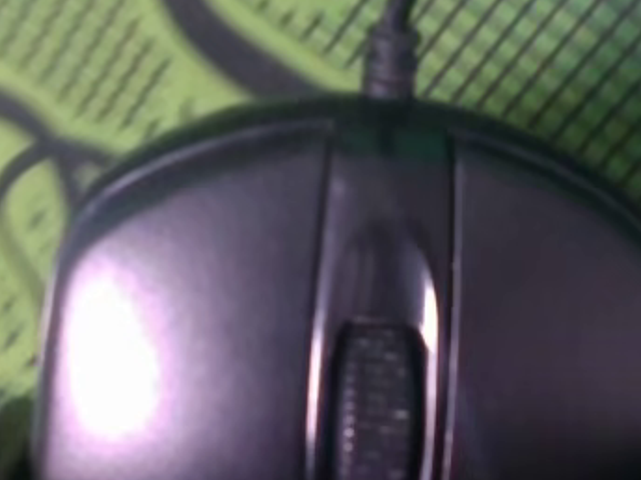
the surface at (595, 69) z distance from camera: 15 cm
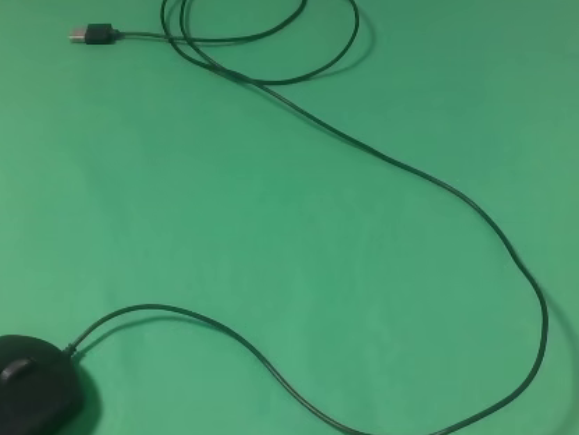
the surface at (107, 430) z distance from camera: 40 cm
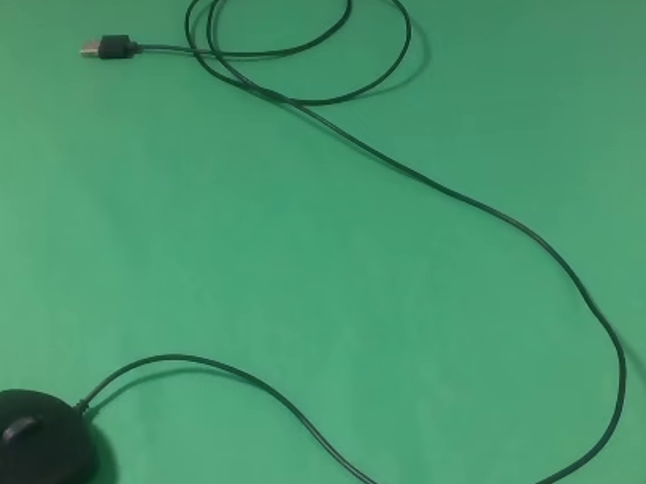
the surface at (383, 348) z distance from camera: 44 cm
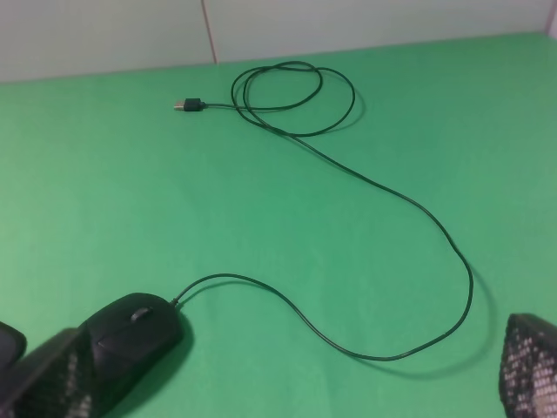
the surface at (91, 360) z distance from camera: 12 cm
